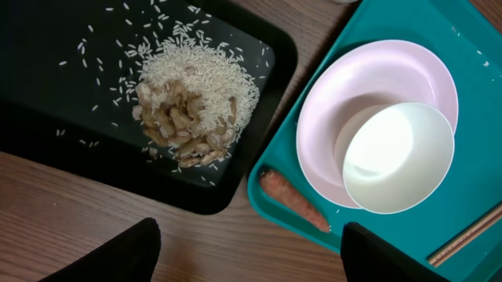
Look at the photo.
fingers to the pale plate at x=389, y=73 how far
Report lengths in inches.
9.8 in

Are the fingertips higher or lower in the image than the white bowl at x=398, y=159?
lower

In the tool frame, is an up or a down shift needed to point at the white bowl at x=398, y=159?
down

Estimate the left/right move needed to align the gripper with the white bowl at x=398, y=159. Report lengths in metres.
right 0.172 m

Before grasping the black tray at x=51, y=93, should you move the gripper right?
no

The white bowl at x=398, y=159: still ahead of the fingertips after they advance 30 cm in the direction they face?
no

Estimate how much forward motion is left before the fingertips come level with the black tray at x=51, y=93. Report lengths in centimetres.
15.7 cm

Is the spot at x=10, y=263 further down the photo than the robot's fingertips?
yes

